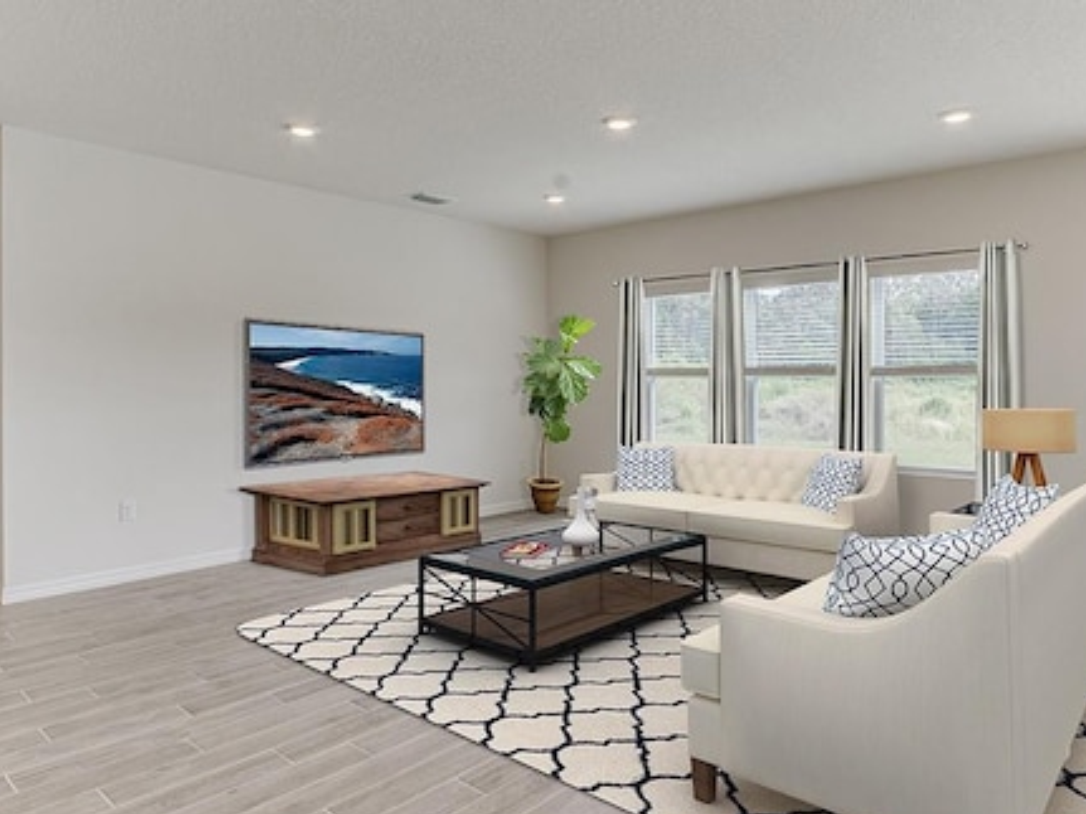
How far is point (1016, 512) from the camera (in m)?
2.918
